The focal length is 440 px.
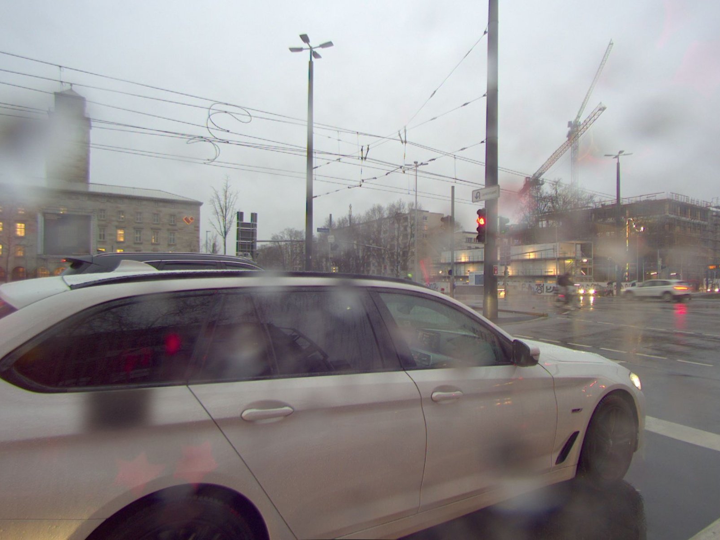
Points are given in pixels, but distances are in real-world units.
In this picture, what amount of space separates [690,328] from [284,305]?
13.9 m

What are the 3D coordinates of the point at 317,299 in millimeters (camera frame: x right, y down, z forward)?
(-218, 145, 2240)

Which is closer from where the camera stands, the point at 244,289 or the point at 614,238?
the point at 244,289

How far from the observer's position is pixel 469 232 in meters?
15.0

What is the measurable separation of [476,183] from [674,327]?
275 inches

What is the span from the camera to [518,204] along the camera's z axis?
47.6 ft

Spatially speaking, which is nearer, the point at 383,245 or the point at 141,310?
the point at 141,310

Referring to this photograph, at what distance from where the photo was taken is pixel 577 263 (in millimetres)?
75124

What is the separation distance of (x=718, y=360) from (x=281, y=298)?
8.76 m

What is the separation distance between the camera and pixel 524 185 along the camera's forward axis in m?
14.4

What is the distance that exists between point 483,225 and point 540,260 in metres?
68.3

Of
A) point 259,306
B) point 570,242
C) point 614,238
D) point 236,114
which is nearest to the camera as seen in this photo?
point 236,114

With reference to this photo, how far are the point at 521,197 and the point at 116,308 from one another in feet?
46.4

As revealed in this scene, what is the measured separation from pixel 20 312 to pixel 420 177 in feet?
46.4

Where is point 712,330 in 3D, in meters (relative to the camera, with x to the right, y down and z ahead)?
(9.38, 1.54, 11.88)

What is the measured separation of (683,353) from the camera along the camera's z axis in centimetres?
830

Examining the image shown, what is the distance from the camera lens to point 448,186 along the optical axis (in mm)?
15259

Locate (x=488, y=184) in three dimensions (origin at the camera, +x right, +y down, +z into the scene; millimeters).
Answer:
(4225, -2692, 14610)

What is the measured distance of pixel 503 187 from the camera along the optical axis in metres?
14.3

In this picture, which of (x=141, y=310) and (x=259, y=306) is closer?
(x=141, y=310)

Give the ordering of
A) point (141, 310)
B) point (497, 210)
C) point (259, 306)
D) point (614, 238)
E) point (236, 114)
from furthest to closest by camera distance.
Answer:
point (614, 238) > point (497, 210) > point (259, 306) > point (141, 310) > point (236, 114)

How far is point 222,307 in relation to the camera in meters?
2.05

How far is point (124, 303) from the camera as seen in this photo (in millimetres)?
1850
